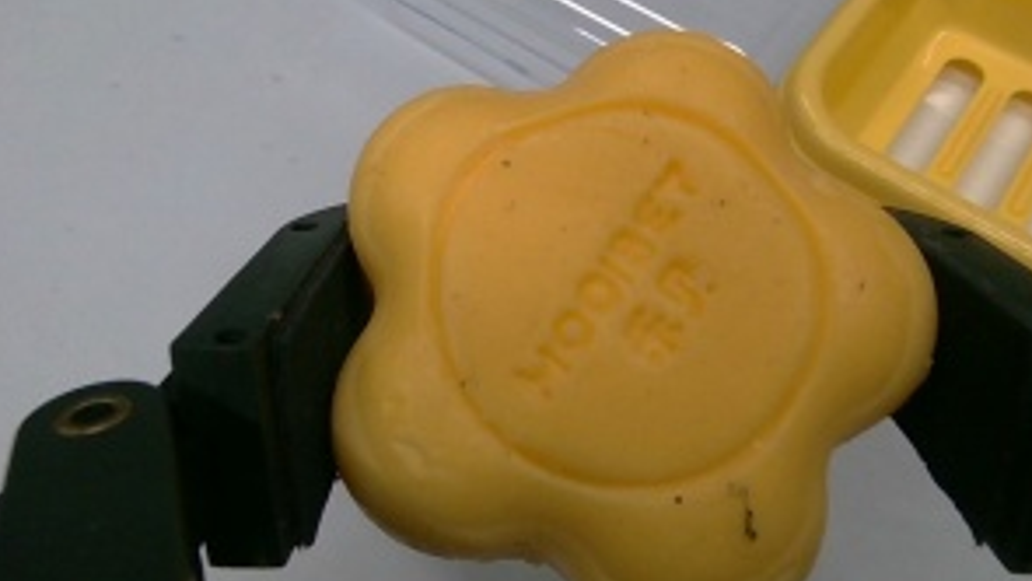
**How wide is the flower-shaped yellow soap bar at pixel (652, 323) where the fingers would close on it?**
~5.6 cm

**From where this photo was taken, how far away is the flower-shaped yellow soap bar at pixel (652, 323)?**
~6.8 cm

